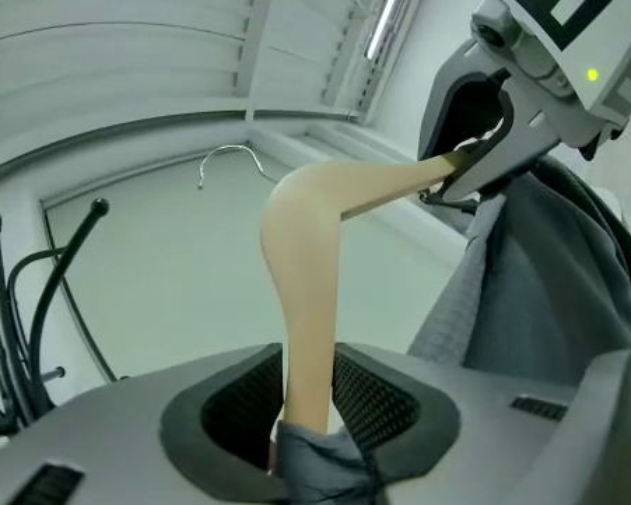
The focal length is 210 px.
Question: What's the range from the camera to the spot at pixel x=391, y=98? Tell me briefly.
Answer: In this image, the depth of the spot at pixel x=391, y=98 is roughly 11.3 ft.

Question: Could you check if the spot at pixel x=416, y=283 is closer to the camera than 8 ft?
Answer: Yep

Question: How far into the scene is the spot at pixel x=290, y=101, counting from the camera? Tell me briefly.
Answer: Measured from the camera, the spot at pixel x=290, y=101 is 7.0 ft away.

Question: 2 ft: is the spot at pixel x=245, y=189 farther than that from the camera?
Answer: Yep

Question: How far away from the viewer does the spot at pixel x=385, y=143 sit? Tell me briefly.
Answer: From where the picture was taken, the spot at pixel x=385, y=143 is about 9.0 ft away.

Question: Is the spot at pixel x=315, y=125 more distant from the camera than 6.2 ft?
Answer: Yep

Question: What depth does the camera see the spot at pixel x=123, y=280 at? Tell me briefly.
Answer: The spot at pixel x=123, y=280 appears at a camera distance of 2.0 ft.

